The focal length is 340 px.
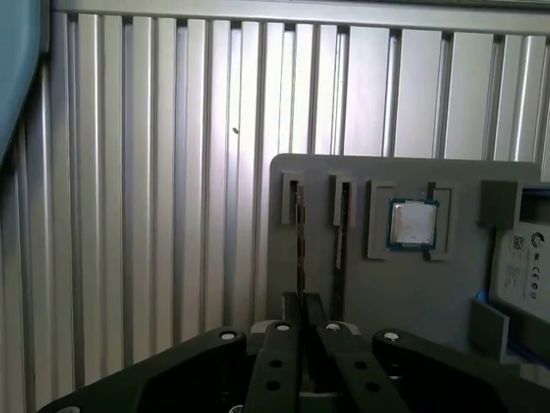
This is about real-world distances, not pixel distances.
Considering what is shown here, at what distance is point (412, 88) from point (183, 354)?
0.798 feet

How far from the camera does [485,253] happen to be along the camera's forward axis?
25.7cm

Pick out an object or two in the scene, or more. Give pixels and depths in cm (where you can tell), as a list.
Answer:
- square silver CPU (412, 223): 24.4 cm
- ram (300, 241)

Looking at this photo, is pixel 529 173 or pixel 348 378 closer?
pixel 348 378

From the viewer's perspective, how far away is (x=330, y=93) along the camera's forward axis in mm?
253

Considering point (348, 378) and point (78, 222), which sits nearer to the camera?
point (348, 378)

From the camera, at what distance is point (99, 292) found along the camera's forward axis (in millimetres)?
265

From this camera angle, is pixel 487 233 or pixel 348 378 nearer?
pixel 348 378

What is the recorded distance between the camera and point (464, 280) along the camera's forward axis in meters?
0.260

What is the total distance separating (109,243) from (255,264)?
11.4 cm

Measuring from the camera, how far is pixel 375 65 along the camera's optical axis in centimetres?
25.1

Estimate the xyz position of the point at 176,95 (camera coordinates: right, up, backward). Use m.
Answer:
(-0.074, 0.085, -0.251)

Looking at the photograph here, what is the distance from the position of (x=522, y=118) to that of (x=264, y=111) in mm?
198

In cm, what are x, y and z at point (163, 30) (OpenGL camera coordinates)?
(-8.2, 13.2, -24.6)

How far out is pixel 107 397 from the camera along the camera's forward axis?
0.248ft

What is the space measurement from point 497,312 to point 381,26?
22.1 cm

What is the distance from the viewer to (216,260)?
0.264 metres

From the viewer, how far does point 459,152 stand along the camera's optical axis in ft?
0.844
